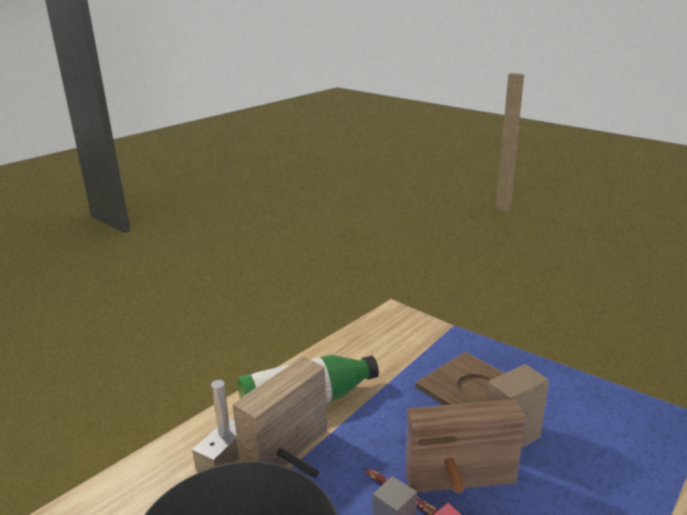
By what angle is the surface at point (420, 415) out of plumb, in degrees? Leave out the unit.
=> 90
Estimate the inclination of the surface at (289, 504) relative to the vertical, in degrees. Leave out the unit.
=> 6
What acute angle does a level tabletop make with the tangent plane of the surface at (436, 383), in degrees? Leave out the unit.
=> 0
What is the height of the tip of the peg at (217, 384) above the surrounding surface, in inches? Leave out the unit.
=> 2.7
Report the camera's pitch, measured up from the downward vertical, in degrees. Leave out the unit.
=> 64
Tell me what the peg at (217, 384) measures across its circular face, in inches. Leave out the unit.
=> 0.6
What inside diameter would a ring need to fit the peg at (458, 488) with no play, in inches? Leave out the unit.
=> 0.4
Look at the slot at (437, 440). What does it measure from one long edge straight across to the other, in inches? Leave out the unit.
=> 0.4
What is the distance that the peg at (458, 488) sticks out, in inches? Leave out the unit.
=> 1.5
